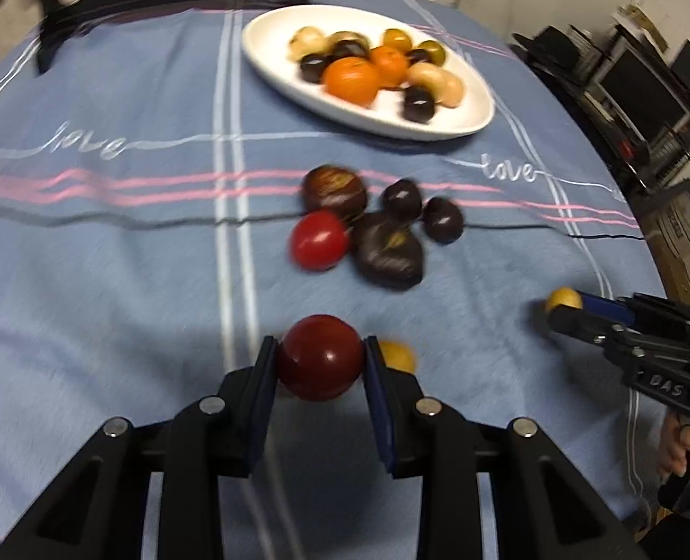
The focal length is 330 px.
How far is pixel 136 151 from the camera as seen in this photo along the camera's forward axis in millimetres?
181

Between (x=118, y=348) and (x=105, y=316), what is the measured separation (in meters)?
0.02

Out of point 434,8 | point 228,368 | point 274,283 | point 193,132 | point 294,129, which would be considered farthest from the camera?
point 434,8

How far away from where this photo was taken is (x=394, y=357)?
0.15 metres

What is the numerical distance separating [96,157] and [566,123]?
0.58m

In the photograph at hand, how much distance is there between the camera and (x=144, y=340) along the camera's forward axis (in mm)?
139

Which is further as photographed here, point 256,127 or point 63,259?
point 256,127

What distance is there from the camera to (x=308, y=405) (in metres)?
0.15

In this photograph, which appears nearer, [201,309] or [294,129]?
[201,309]

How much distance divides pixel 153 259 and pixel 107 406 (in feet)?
0.28

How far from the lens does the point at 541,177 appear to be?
0.926ft

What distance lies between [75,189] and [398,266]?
0.689 feet

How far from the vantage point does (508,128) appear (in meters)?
0.30

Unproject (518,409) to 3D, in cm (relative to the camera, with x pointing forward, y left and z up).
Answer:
(17.4, -11.1, -8.3)

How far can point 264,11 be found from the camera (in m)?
0.32

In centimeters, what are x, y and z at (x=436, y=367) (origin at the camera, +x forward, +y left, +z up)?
(17.7, -5.3, -5.0)

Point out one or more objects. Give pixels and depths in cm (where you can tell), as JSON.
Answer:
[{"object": "blue cloth", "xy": [80, 270], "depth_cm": 13.8}, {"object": "white oval plate", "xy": [468, 121]}, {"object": "dark red round fruit", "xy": [320, 357], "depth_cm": 10.7}]

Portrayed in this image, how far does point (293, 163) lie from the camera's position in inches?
8.27
